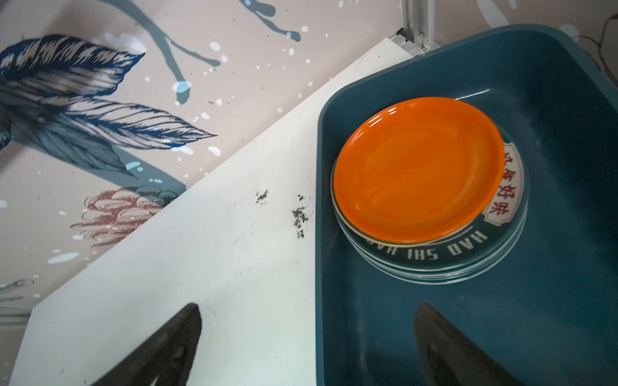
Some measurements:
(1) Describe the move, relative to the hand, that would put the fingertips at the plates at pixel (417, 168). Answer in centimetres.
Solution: Right by 11.3 centimeters / up by 0.7 centimeters / forward by 14.2 centimeters
